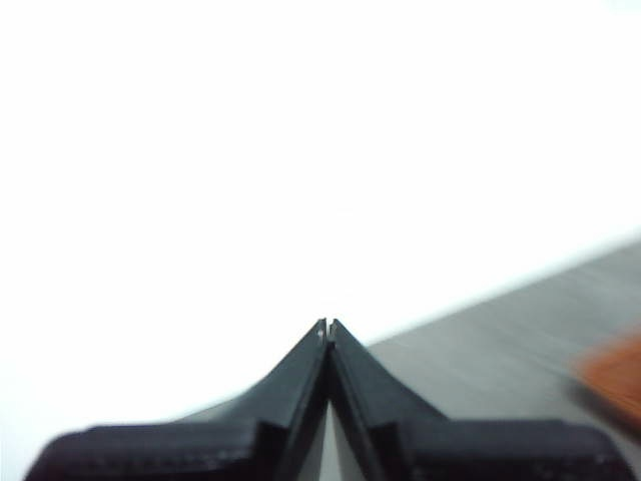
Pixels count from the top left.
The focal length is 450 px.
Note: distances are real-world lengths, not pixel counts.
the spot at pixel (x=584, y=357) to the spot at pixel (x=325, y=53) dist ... 59.5 centimetres
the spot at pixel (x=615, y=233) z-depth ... 99.7 centimetres
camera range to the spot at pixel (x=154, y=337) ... 74.8 centimetres
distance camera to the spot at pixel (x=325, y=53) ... 70.6 centimetres
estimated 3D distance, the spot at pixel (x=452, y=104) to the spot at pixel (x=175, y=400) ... 70.3 centimetres
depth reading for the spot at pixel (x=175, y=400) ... 78.9 centimetres
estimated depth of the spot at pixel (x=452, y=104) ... 79.8 centimetres
